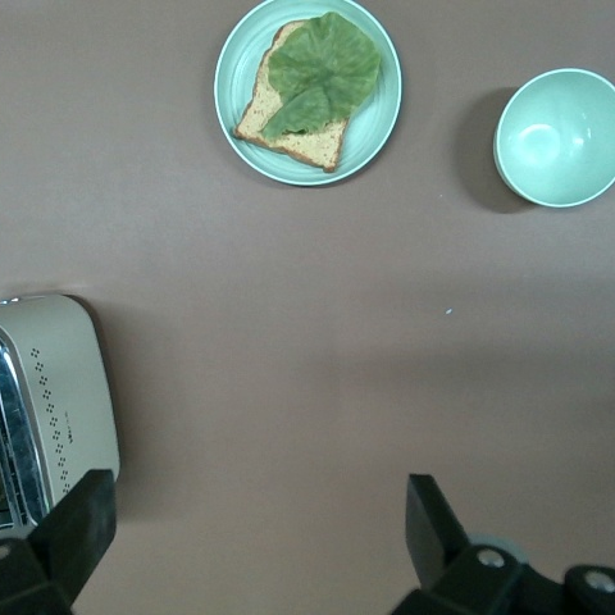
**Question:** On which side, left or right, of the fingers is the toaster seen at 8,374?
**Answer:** left

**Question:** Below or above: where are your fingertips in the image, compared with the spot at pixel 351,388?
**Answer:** below

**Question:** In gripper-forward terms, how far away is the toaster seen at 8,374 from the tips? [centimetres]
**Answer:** roughly 25.0 centimetres

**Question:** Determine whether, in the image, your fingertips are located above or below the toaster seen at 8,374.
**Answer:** below

